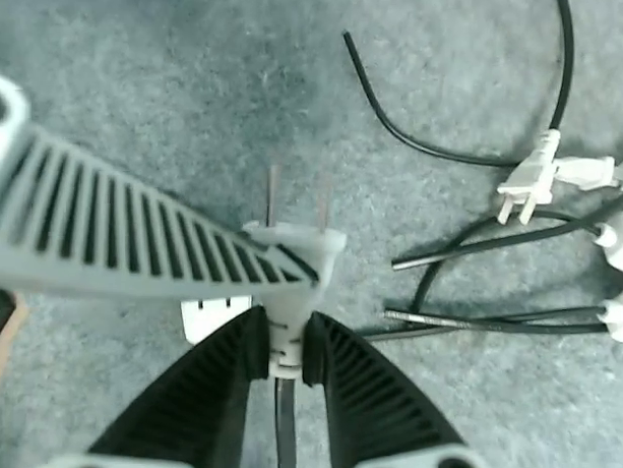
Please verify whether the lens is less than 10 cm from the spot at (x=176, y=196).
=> no
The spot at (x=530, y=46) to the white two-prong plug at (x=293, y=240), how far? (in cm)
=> 20.8 cm
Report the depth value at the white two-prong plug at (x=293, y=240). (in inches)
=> 4.7 in
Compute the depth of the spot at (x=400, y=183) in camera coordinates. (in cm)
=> 23.4 cm
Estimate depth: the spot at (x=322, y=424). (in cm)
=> 21.9 cm
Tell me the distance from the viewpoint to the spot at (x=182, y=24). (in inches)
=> 8.9 in
